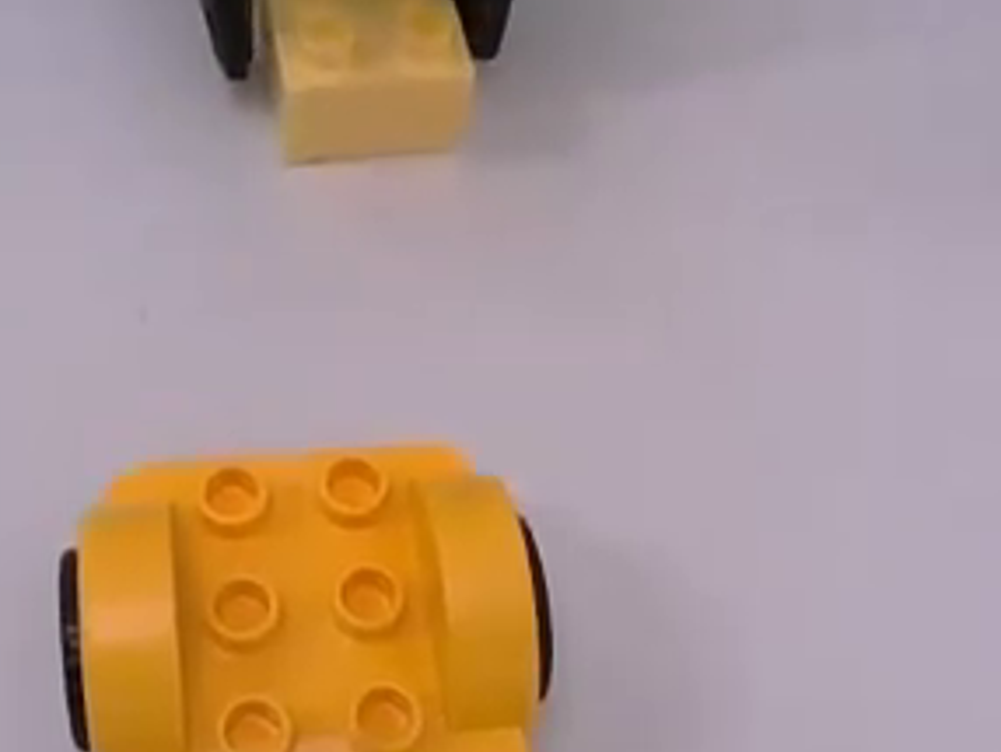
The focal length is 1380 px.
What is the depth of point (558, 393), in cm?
21.8
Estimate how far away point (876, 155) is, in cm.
24.7
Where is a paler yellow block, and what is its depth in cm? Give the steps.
Location: (358, 19)
Edge pixels: (267, 53), (462, 36)
Size in pixels = √((462 - 267)² + (53 - 36)²) = 196 px
Real size ≈ 3.3 cm
Depth = focal length · real size / size in pixels = 1380 · 3.3 / 196 = 23.2 cm
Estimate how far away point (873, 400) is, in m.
0.221
